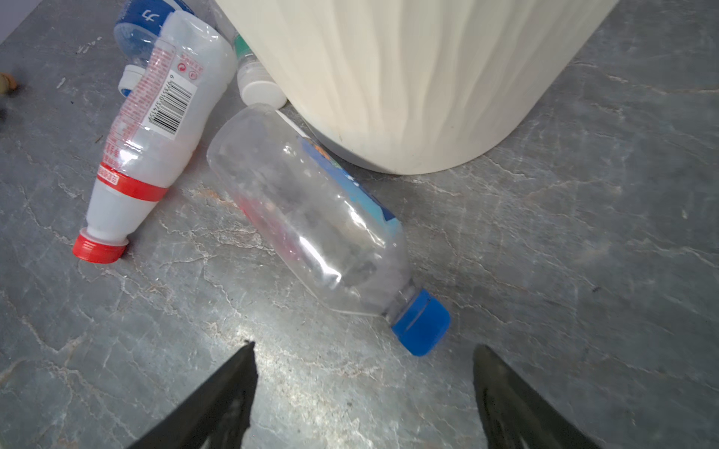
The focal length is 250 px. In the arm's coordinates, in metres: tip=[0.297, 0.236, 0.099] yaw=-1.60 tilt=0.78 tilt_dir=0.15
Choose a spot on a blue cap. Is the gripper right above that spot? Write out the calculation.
Blue cap: at (422, 323)
Where the gripper would land: (382, 331)
Error right in the picture ≈ 0.026 m
Error up in the picture ≈ 0.009 m
Picture right, in the arm's axes = (cos(yaw), sin(yaw)) = (cos(-1.60), sin(-1.60)) = (-0.029, -1.000)
Picture up, in the arm's axes = (-sin(yaw), cos(yaw)) = (1.000, -0.029)
Move = error right × picture right + error up × picture up = 0.026 × (-0.029, -1.000) + 0.009 × (1.000, -0.029) = (0.008, -0.026) m
Goal = tip + move = (0.297, 0.236) + (0.008, -0.026) = (0.305, 0.210) m
Distance to move = √(0.008² + (-0.026)²) = 0.027 m
Lined up (within 0.02 m)? 0.027 ≥ 0.02, so no
